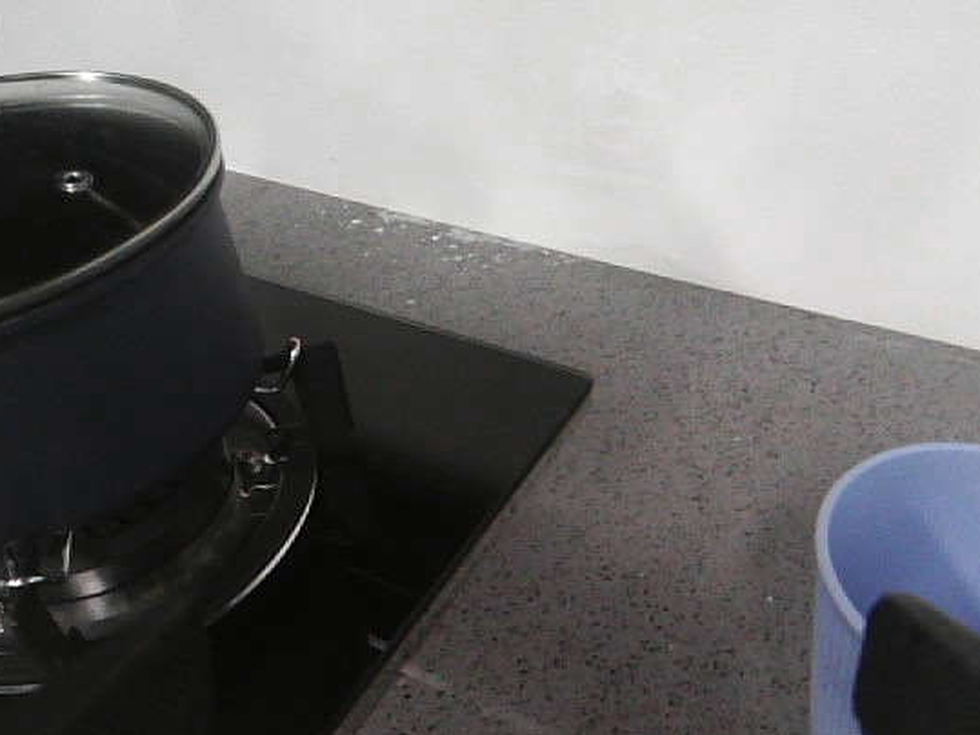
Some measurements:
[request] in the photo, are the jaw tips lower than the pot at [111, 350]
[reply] Yes.
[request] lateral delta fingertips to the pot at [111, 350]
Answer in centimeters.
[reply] Left by 12.7 centimeters.
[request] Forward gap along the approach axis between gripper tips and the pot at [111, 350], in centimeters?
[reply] 15.2 centimeters.
